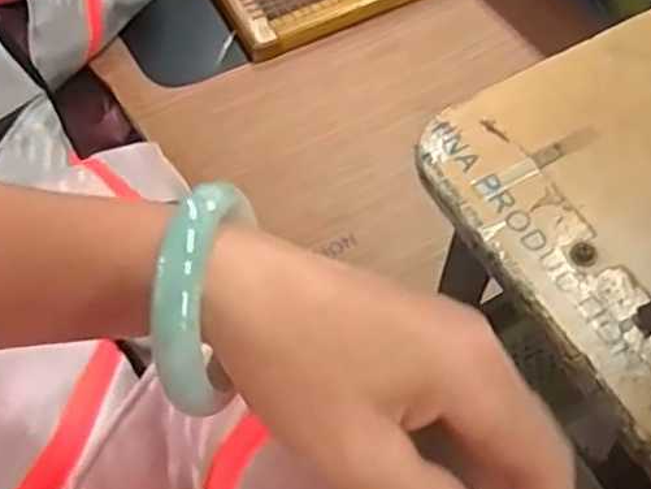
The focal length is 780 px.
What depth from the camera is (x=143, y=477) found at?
1.150 ft

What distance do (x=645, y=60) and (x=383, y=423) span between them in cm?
30.6

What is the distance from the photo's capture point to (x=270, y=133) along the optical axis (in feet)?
2.444

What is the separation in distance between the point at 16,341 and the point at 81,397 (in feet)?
0.346

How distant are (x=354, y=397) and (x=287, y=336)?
1.00 inches

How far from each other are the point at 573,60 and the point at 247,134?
374mm

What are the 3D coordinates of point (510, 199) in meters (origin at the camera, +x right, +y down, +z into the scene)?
(0.095, -0.023, 0.394)

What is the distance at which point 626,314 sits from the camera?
0.358m

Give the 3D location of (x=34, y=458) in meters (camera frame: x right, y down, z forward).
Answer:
(-0.131, 0.096, 0.369)

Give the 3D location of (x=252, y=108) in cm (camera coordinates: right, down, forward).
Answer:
(-6.9, -13.2, 75.2)

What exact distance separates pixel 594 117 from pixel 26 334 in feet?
0.984

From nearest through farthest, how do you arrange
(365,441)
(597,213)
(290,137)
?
1. (365,441)
2. (597,213)
3. (290,137)

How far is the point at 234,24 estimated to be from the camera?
2.580 ft

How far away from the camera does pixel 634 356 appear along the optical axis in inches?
13.69

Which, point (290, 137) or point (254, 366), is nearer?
point (254, 366)

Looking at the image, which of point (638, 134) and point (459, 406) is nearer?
point (459, 406)

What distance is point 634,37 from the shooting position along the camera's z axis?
0.439 meters

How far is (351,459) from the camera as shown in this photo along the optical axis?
0.227 meters

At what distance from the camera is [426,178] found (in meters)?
0.409

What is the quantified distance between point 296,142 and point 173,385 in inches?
20.36

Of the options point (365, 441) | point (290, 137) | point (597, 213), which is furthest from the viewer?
point (290, 137)

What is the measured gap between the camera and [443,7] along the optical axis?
31.78 inches
